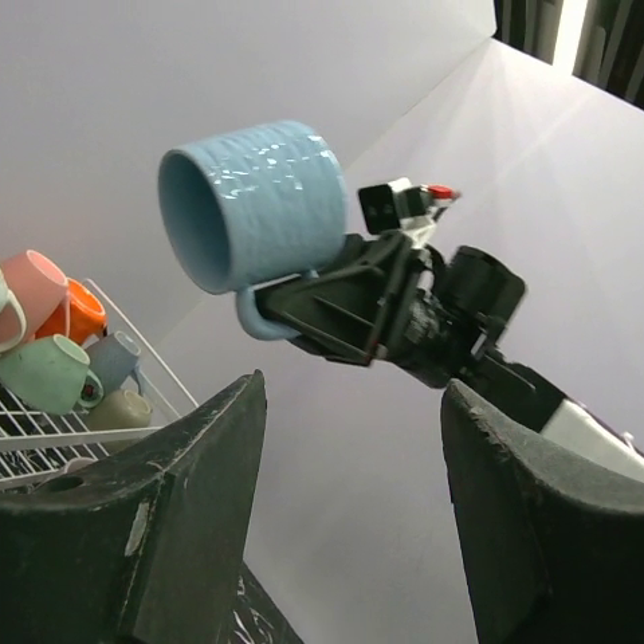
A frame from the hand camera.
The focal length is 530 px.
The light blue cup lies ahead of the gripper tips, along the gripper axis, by 15.7 centimeters.
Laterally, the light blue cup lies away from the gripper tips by 5.6 centimeters left.
